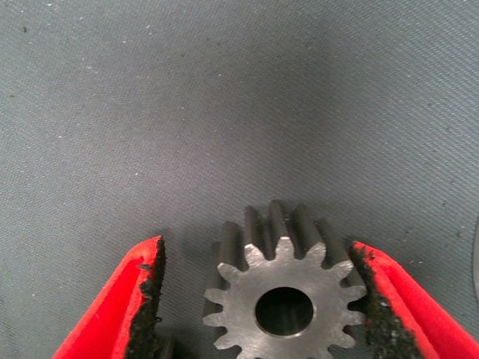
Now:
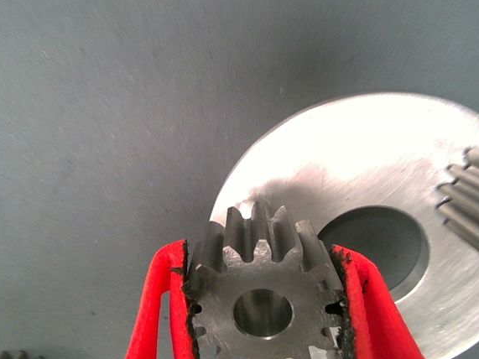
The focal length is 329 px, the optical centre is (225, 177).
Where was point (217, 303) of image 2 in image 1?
moved
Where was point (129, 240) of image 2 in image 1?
[378, 173]
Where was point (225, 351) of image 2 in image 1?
moved
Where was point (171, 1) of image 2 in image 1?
out of view
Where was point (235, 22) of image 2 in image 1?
out of view
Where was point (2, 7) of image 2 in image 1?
out of view
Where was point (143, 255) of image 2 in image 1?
[389, 200]
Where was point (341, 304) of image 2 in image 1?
on the gripper
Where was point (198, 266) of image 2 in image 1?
on the gripper
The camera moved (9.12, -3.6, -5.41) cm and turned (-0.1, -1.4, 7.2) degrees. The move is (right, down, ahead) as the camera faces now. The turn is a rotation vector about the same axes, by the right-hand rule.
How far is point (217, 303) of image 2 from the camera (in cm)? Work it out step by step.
In image 1: it moved, so can't triangulate
Depth by eye ≈ 8.0 cm
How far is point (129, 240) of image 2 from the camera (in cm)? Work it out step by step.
In image 1: (378, 173)
Lens distortion: small
Corrected for the turn = (378, 173) rotated by (0.1, 1.4, -7.2) degrees = (386, 152)
Parallax in x = 386 − 129 = 257 px
Pixels from centre = 386 − 225 = 161 px
Depth = (focal length × move right − pixels from centre × move ahead) ÷ parallax = (329 × 9.12 − 161 × (-5.41)) ÷ 257 = (3000.48 − (-871.01)) ÷ 257 = 3871.49 ÷ 257 = 15.1 cm
